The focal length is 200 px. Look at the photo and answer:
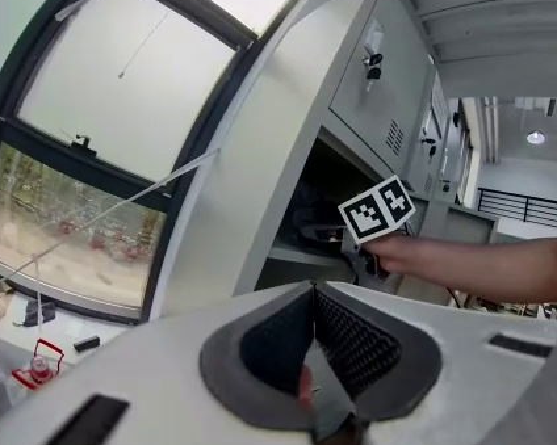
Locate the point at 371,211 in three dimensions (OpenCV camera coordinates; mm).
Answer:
(122, -12, 244)

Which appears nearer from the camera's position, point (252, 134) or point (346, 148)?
point (346, 148)

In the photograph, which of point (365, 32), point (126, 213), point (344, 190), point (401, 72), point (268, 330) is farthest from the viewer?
point (126, 213)

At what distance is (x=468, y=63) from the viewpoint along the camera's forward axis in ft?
2.699

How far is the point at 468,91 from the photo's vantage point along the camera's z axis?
929 mm

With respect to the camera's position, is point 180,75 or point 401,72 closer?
point 401,72

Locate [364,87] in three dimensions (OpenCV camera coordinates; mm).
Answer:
(151, -241, 281)

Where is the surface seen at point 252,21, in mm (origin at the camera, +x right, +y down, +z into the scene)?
(-175, -1012, 712)

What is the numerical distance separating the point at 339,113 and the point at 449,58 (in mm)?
1892

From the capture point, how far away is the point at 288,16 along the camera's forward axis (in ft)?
2.305

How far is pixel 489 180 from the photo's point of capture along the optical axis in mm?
3976

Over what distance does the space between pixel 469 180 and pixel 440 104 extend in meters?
6.055

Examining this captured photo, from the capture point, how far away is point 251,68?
752 millimetres

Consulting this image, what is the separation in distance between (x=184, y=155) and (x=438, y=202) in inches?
35.45

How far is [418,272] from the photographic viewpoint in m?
0.251

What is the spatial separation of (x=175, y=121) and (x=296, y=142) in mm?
742

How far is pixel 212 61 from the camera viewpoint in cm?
70.9

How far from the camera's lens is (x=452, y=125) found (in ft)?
1.879

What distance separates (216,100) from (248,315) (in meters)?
0.931

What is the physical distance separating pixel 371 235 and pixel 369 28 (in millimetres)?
397

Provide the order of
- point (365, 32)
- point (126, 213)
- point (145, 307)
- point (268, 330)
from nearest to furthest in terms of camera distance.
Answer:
point (268, 330), point (365, 32), point (126, 213), point (145, 307)

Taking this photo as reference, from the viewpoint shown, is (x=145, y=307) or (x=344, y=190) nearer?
(x=344, y=190)

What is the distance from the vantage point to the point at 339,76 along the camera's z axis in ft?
0.820
